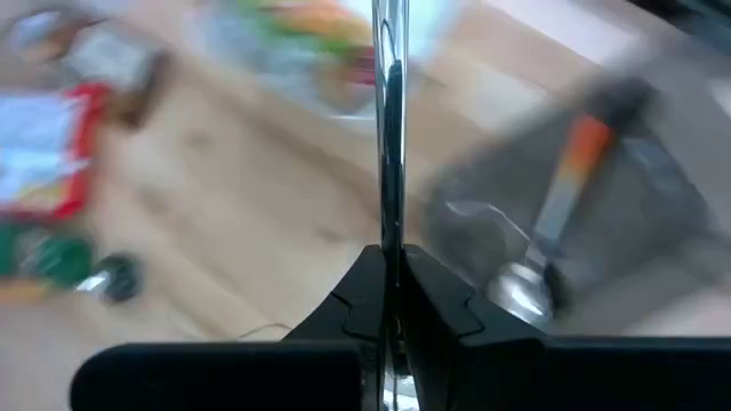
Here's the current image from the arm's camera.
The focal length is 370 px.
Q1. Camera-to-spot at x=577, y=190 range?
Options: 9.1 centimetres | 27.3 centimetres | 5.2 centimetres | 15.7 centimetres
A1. 27.3 centimetres

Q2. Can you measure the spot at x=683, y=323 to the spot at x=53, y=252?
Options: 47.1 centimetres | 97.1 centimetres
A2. 47.1 centimetres

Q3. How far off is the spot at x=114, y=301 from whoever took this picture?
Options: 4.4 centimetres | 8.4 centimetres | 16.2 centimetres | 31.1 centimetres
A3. 31.1 centimetres

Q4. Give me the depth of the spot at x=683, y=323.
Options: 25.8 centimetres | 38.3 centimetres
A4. 25.8 centimetres

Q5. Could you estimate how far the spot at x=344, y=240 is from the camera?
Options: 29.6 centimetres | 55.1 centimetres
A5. 29.6 centimetres

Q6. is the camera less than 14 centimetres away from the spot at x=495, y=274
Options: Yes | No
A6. No

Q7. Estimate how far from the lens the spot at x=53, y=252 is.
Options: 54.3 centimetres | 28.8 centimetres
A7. 28.8 centimetres

